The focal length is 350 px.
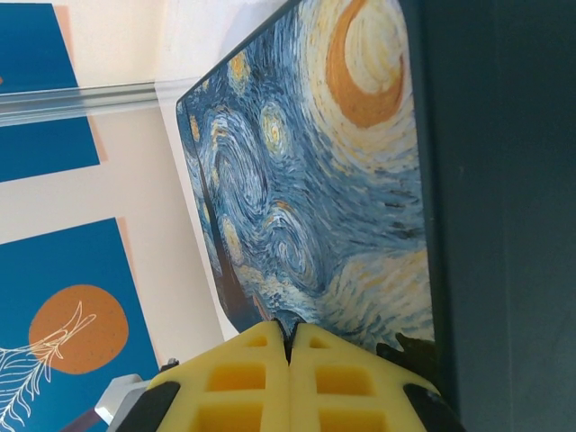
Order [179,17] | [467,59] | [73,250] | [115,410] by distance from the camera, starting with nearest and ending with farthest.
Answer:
[467,59]
[115,410]
[179,17]
[73,250]

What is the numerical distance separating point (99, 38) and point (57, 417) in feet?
2.117

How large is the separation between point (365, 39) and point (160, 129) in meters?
0.756

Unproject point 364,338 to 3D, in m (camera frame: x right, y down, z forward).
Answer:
(0.019, 0.030, 0.084)

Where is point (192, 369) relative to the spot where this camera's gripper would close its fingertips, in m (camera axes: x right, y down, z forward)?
(-0.020, -0.004, -0.026)

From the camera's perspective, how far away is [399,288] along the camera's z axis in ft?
0.226

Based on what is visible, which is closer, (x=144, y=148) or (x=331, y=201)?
(x=331, y=201)

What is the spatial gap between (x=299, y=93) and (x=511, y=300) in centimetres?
6.2

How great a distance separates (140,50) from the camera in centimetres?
57.3

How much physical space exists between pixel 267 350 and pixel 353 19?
0.067 meters

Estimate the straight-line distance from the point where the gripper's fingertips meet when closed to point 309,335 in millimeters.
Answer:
13

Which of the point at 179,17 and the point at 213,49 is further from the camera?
the point at 179,17

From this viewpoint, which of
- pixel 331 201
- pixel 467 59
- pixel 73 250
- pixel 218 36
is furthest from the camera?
pixel 73 250

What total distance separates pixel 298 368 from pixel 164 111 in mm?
655

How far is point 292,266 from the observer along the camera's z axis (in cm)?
10.8

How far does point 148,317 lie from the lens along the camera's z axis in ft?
2.325

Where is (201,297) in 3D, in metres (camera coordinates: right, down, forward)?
(-0.179, 0.177, 0.752)

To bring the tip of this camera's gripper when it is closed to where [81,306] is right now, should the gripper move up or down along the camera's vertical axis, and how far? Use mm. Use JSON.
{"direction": "down", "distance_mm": 139}

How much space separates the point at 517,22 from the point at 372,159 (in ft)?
0.105

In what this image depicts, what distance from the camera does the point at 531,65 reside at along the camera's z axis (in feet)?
0.196

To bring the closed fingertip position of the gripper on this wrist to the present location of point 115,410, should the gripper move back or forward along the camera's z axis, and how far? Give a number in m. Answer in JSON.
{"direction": "forward", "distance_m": 0.051}

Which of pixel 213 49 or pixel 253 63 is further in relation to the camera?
pixel 213 49

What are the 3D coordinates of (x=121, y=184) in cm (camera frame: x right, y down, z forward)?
(-33.0, -6.2, 71.0)

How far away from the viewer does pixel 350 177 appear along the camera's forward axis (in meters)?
0.074

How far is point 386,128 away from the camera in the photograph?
0.063 m

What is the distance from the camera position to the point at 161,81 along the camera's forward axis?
601 millimetres

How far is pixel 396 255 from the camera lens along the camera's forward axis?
68 mm
